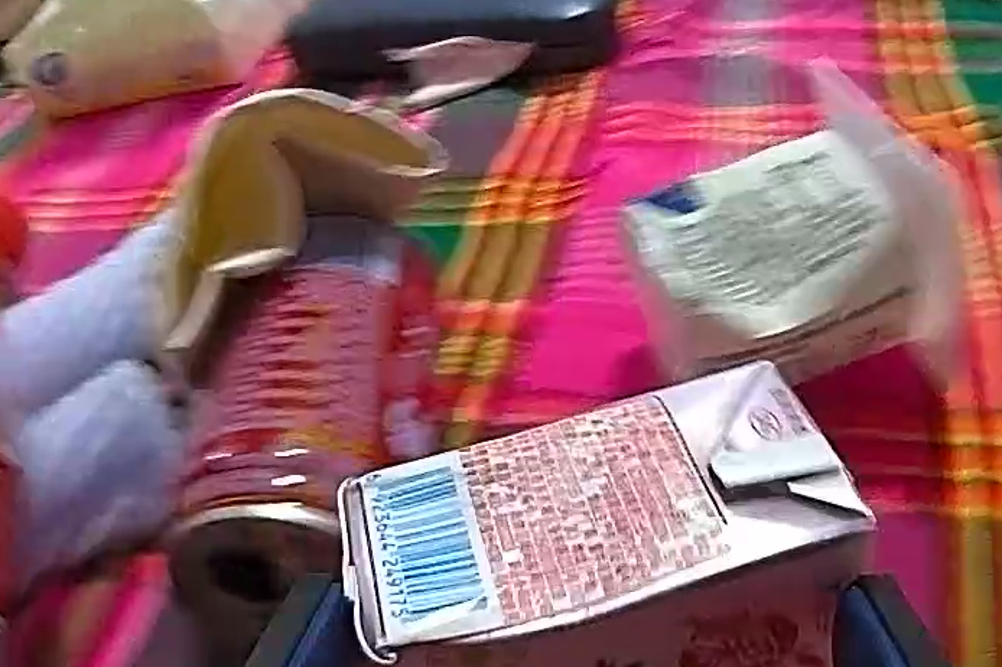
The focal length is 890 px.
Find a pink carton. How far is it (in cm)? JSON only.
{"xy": [610, 588], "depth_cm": 10.9}
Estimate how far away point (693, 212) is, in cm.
18.2
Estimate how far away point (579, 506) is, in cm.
11.9
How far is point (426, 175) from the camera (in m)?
0.183
